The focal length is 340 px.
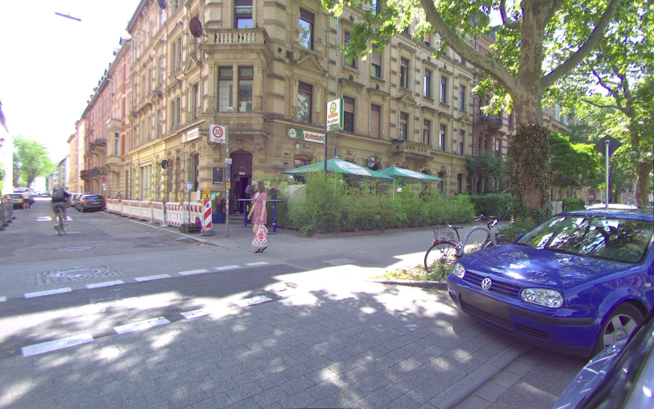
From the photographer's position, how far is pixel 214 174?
16933 millimetres

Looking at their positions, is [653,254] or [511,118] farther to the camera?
[511,118]

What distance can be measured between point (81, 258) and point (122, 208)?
16119 mm

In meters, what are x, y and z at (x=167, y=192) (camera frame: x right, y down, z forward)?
(-10.63, -0.57, 23.15)

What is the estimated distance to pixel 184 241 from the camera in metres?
11.3

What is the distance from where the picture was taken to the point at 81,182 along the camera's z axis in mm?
66627

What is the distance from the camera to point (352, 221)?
12.2 meters

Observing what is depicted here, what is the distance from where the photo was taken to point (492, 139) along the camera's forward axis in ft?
108

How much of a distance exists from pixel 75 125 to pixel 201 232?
76185 mm

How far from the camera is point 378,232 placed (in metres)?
13.2

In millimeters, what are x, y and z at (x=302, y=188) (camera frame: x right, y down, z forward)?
(-820, -452, 13536)

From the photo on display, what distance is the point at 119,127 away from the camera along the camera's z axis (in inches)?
1390

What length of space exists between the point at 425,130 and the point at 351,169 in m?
14.8

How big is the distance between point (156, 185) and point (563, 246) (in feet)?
86.3

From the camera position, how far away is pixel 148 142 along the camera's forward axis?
83.9 ft

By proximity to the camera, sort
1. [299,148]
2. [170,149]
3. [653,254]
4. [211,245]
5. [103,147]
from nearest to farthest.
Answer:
1. [653,254]
2. [211,245]
3. [299,148]
4. [170,149]
5. [103,147]

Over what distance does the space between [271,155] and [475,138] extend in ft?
71.1

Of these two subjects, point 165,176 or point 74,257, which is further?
point 165,176

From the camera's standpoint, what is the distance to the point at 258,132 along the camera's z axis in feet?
51.5

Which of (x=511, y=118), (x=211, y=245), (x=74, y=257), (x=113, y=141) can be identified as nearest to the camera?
(x=74, y=257)

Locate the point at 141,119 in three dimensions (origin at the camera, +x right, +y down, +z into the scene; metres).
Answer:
(-15.35, -6.64, 28.71)

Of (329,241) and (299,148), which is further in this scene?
(299,148)

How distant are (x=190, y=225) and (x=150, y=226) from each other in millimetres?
4121
